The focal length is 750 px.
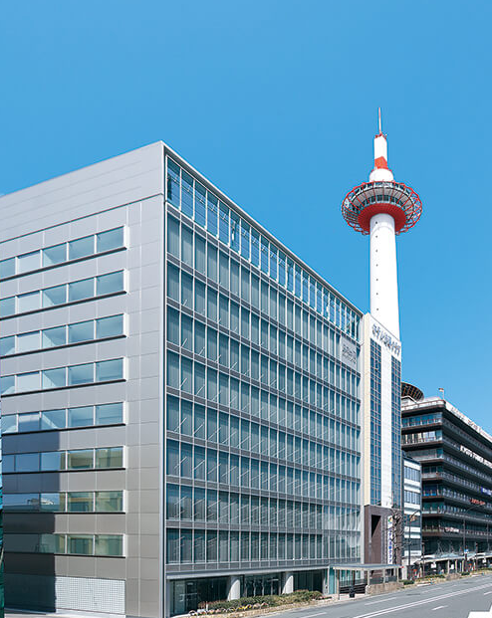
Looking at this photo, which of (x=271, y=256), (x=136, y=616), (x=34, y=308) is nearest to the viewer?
(x=136, y=616)

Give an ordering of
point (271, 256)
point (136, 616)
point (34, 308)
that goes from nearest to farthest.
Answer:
point (136, 616), point (34, 308), point (271, 256)

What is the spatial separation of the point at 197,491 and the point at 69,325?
14.7m

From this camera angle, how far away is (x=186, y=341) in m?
52.4

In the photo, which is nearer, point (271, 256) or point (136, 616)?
point (136, 616)

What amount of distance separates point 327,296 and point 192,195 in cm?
2825

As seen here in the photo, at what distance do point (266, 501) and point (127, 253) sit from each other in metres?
24.0

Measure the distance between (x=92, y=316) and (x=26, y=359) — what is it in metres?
6.77

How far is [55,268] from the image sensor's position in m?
54.6

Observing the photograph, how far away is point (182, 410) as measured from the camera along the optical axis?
2012 inches

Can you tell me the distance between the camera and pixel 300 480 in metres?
68.3

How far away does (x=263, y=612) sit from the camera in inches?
2080

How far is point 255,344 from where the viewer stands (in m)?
62.2

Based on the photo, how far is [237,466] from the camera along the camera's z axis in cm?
5745

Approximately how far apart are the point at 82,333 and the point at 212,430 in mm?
11709

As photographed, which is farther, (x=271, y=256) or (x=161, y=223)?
(x=271, y=256)

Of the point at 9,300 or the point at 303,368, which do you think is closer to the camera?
the point at 9,300

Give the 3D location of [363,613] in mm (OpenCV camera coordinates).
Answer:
(7898, 20566, 50472)

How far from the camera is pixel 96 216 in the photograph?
5351 cm

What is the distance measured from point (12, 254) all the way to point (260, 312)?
2063cm

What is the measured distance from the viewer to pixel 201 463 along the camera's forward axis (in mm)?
52762

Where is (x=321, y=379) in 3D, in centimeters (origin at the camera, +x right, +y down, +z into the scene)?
(758, 713, 7537)

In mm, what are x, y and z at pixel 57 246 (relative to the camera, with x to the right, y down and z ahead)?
(-13871, -4612, 54984)
